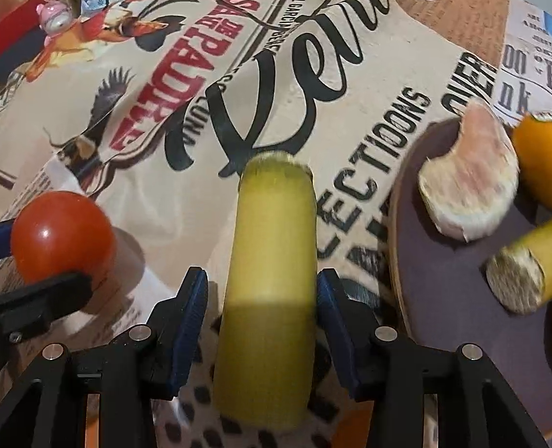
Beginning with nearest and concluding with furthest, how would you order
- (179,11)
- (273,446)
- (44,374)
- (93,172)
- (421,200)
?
(44,374), (273,446), (421,200), (93,172), (179,11)

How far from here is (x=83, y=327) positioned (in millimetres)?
121

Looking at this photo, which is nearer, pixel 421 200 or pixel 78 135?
pixel 421 200

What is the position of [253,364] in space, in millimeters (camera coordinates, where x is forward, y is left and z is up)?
(92, 7, -47)

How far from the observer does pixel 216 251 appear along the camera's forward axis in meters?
0.14

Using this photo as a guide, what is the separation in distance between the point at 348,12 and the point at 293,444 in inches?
11.67

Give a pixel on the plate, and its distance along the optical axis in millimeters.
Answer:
(451, 319), 115 millimeters

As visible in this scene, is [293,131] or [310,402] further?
[293,131]

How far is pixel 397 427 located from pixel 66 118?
253 mm

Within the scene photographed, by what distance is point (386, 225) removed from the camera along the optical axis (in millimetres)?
141

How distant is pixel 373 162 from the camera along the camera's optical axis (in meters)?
0.16

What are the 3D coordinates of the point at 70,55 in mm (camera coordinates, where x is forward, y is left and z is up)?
(177, 171, 138)

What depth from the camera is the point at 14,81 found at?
1.567 ft

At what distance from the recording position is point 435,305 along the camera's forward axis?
115 millimetres

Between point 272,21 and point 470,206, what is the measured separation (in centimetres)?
22.9

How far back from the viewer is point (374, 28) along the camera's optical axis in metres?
0.22

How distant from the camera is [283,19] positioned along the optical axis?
228 millimetres

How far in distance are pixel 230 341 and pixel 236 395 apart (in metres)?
0.02
